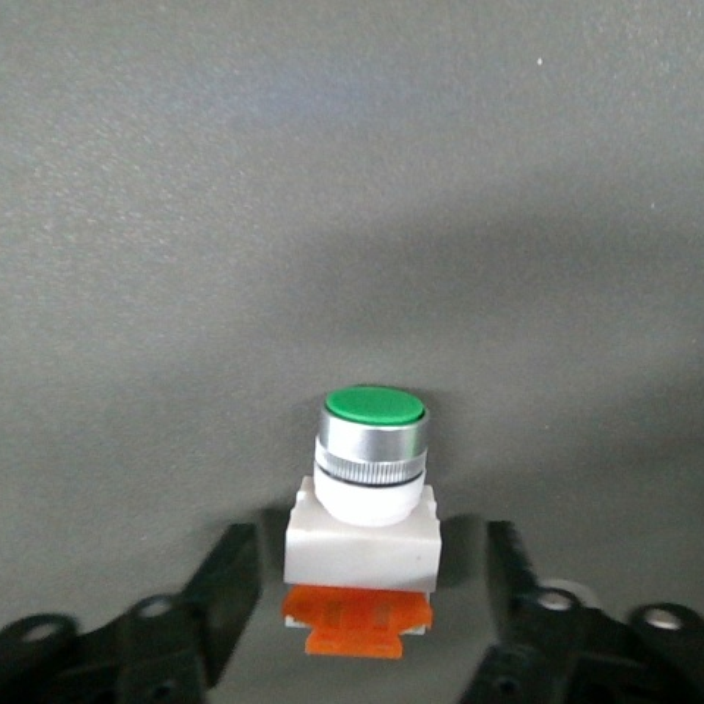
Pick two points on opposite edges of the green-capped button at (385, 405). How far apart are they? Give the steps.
Real size ~ 2.4 cm
Edges: (326, 405), (423, 405)
Size in pixels = 423 - 326 = 97 px
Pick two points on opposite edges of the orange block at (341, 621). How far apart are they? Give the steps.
Real size ~ 3.4 cm
Edges: (291, 618), (429, 627)
Size in pixels = sqrt((429 - 291)**2 + (627 - 618)**2) = 138 px
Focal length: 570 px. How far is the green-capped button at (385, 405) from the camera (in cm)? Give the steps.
Distance = focal length * real size / size in pixels = 570 * 2.4 / 97 = 14.1 cm
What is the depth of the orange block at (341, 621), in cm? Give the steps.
Distance = focal length * real size / size in pixels = 570 * 3.4 / 138 = 14.0 cm
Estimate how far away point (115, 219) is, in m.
0.142
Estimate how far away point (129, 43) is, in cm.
13.3
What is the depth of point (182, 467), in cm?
15.9
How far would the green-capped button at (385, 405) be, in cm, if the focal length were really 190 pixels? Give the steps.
Distance = focal length * real size / size in pixels = 190 * 2.4 / 97 = 4.7 cm
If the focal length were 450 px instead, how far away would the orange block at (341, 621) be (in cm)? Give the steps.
Distance = focal length * real size / size in pixels = 450 * 3.4 / 138 = 11.1 cm
